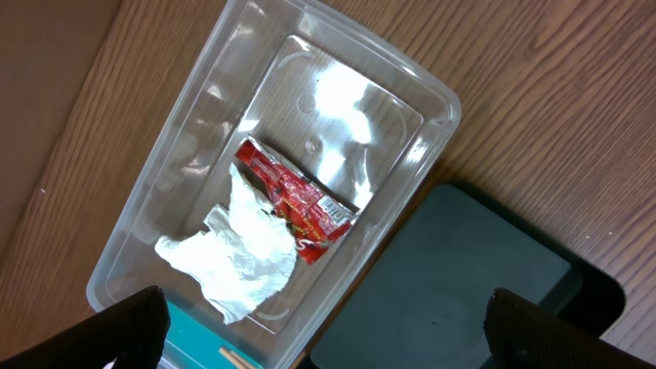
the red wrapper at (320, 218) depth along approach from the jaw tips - 0.209 meters.
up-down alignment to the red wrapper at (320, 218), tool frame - 0.095 meters down.
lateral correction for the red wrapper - 0.006 meters left.
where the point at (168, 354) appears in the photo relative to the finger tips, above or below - Below.
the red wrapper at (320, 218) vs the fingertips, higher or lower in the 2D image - Higher.
